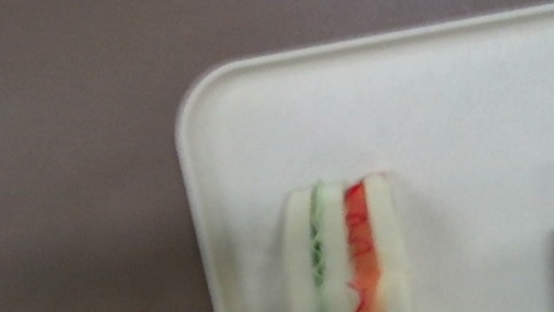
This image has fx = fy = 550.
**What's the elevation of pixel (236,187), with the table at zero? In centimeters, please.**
It's 0.0 cm up.

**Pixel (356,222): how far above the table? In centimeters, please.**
It's 2.8 cm up.

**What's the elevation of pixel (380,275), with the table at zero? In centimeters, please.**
Its height is 5.0 cm.

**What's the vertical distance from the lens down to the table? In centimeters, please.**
The camera is at 26.1 cm.

